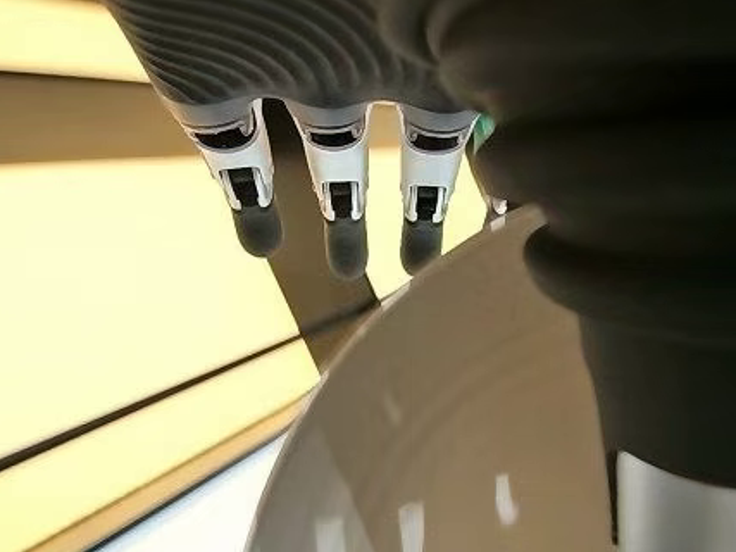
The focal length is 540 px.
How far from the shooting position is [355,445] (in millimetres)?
155

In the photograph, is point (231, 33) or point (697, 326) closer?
point (697, 326)

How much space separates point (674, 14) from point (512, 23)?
0.02 meters

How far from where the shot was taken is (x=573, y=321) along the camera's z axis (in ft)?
0.47

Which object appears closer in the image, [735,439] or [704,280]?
[704,280]

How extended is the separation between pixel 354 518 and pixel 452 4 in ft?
0.44

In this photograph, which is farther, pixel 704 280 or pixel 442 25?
pixel 442 25

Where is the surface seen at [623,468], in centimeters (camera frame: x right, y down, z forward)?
(3.7, 2.8, 7.4)

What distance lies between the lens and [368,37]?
0.09 metres

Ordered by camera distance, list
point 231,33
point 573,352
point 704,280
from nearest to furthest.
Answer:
1. point 704,280
2. point 231,33
3. point 573,352

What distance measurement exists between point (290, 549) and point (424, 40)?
12.9cm

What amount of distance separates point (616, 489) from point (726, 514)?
15mm

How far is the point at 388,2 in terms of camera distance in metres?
0.07

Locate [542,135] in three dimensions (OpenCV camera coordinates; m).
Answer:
(0.020, -0.016, 0.065)

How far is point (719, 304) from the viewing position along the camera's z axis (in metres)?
0.04

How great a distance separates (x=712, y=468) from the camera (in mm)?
66

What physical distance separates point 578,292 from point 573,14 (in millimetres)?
28

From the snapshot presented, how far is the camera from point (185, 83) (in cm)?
11.4

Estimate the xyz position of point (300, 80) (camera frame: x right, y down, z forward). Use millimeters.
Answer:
(-12, -35, 107)

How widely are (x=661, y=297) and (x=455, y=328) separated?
0.11m

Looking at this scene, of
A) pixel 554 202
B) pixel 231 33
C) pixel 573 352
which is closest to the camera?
pixel 554 202

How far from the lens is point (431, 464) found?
0.510ft

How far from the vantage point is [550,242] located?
6.4 cm
